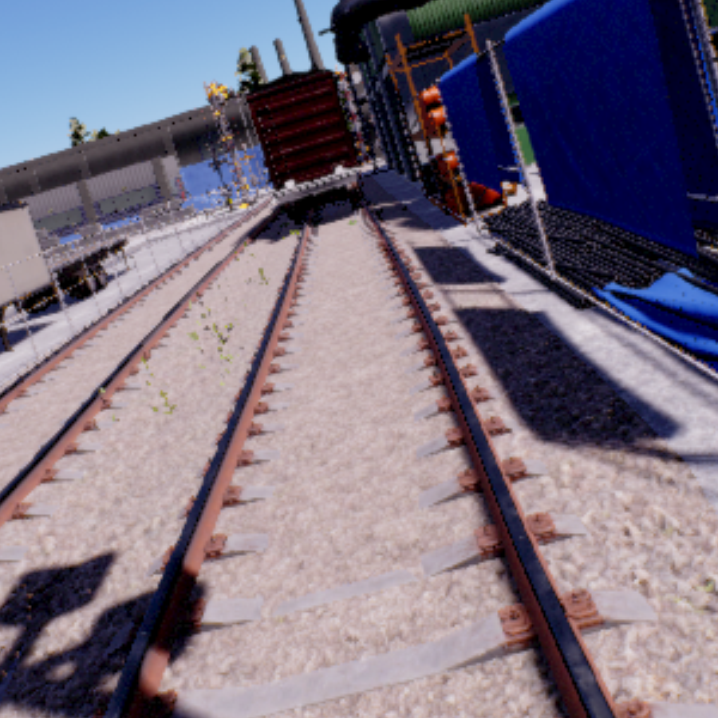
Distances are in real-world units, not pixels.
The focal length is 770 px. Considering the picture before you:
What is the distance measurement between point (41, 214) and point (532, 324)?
76547mm

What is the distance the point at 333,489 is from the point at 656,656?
9.02ft

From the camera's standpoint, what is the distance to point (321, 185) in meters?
24.4

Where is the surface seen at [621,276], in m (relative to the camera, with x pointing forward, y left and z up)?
(8.89, -2.96, 1.01)

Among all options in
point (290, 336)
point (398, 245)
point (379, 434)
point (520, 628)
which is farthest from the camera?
point (398, 245)

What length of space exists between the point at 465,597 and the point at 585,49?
12.9 feet

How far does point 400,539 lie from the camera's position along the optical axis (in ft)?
16.7

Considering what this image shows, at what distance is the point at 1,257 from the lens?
21167mm

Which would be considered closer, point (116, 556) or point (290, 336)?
point (116, 556)

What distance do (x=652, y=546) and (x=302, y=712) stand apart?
1972 millimetres

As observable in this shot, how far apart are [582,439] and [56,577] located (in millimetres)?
4026

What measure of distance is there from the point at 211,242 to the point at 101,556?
25.4m

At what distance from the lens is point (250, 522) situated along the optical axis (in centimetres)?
584

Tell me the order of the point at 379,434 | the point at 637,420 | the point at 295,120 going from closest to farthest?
the point at 637,420, the point at 379,434, the point at 295,120

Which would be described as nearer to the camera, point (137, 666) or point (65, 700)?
point (137, 666)

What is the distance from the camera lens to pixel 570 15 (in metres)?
5.62

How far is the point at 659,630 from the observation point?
3.81 metres

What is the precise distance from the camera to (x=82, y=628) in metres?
5.26

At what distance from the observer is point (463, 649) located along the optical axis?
399cm

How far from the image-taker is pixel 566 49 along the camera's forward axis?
602 centimetres

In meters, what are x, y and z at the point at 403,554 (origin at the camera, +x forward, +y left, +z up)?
(4.94, -0.25, -1.10)

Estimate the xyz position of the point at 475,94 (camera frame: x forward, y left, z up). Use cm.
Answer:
(1028, -162, 372)

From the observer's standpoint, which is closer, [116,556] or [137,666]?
[137,666]
